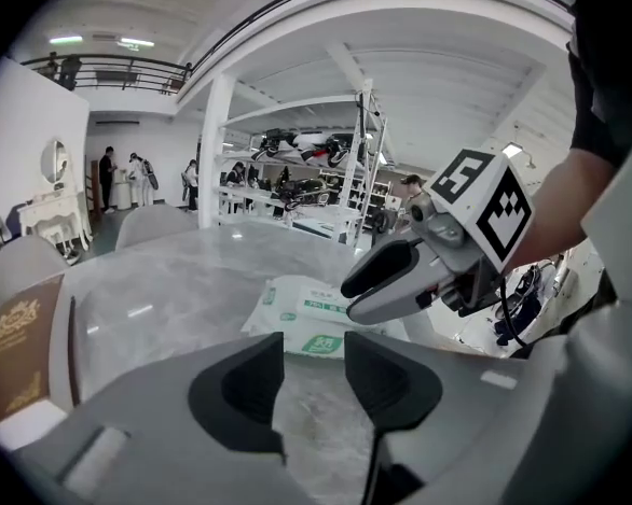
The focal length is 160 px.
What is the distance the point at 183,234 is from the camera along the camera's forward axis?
0.42m

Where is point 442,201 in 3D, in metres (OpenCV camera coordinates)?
(0.113, -0.046, 0.120)

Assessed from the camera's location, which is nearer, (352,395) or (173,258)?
(352,395)

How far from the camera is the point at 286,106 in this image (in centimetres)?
111.8

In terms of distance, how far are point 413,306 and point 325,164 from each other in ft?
4.04

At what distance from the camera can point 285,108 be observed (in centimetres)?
113.2

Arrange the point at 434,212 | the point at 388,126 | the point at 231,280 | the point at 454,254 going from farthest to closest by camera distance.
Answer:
the point at 388,126
the point at 231,280
the point at 434,212
the point at 454,254

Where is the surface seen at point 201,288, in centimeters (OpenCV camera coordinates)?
(-19.7, 6.1, 24.2)

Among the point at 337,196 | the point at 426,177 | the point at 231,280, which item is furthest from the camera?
the point at 337,196

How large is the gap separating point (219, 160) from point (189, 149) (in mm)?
3848

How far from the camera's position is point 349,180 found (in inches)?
40.82

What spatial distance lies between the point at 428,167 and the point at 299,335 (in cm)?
680.2

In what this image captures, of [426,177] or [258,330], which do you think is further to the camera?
[426,177]

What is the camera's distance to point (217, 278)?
27.6 centimetres

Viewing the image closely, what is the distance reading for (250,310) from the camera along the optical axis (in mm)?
227

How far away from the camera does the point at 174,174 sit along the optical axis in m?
3.91

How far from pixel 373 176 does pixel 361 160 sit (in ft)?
1.22

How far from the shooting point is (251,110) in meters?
3.20

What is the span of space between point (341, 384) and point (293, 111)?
1.79m

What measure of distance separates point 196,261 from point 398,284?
1.242 ft

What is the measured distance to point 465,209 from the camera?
0.10m

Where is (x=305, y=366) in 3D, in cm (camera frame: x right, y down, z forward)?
(-1.2, 13.1, 16.3)
